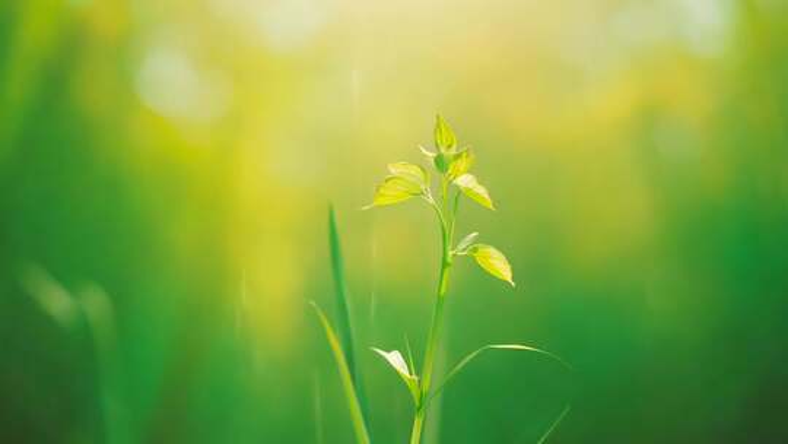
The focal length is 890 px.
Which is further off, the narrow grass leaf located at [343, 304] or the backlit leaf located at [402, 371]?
The narrow grass leaf is the more distant one.

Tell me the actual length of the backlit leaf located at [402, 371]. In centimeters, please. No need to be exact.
I'd put the backlit leaf located at [402, 371] at 2 centimeters.

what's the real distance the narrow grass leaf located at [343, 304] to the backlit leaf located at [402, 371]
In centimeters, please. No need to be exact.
I get 6 centimeters.

